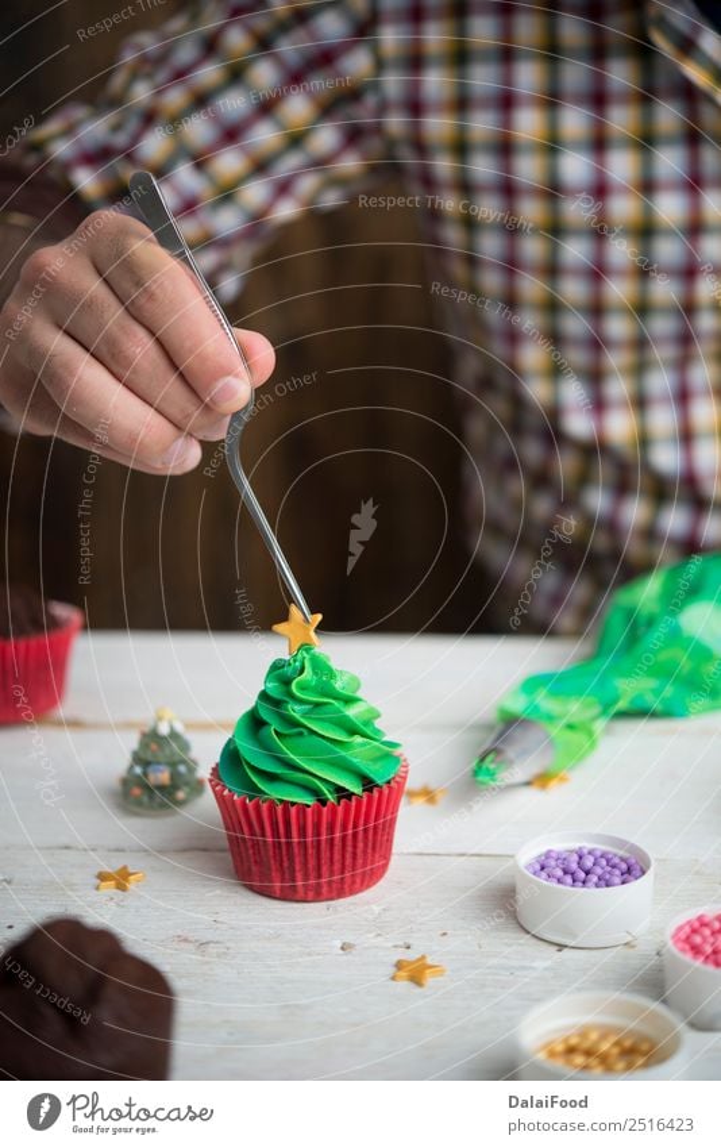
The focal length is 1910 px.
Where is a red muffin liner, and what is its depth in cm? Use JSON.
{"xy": [311, 840], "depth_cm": 65.8}
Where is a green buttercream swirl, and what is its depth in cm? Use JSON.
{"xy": [308, 736], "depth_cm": 65.7}
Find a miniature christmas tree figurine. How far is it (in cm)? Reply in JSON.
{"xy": [161, 769], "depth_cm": 72.7}
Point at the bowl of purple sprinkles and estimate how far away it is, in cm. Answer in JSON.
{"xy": [574, 885], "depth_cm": 63.9}
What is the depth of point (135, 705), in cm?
83.6
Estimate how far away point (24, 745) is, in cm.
78.8
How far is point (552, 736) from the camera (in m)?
0.756
